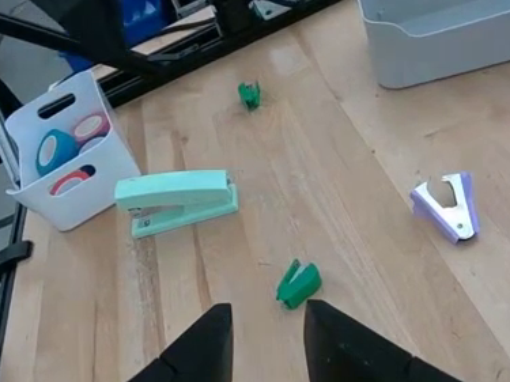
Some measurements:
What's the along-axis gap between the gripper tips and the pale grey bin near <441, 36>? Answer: 35.1 centimeters
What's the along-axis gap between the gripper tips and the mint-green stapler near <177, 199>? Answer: 32.1 centimeters
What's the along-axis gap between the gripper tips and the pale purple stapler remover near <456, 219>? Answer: 22.2 centimeters
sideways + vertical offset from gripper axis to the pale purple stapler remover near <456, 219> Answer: right by 16.5 centimeters; down by 4.4 centimeters
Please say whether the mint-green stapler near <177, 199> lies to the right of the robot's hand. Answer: no
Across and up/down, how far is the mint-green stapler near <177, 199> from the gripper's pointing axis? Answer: left by 5.6 centimeters; down by 5.5 centimeters
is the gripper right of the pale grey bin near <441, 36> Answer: no
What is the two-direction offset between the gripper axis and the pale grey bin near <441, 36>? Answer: right by 19.0 centimeters; up by 9.4 centimeters
